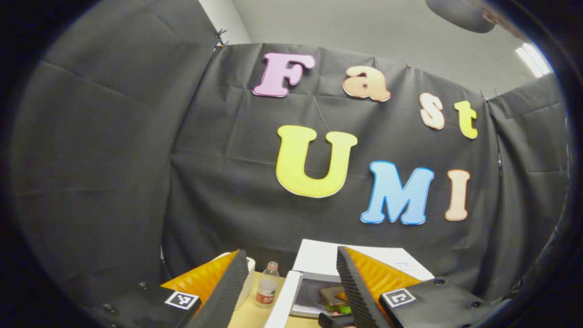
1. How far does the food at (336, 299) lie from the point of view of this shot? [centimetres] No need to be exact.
51 cm.
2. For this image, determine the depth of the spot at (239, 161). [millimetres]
828 mm.
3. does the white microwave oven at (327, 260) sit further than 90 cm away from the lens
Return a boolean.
False
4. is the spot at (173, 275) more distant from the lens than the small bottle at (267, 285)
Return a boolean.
True
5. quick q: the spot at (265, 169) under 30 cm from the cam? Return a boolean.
False
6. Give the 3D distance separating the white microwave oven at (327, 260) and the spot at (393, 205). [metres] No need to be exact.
0.47 m.
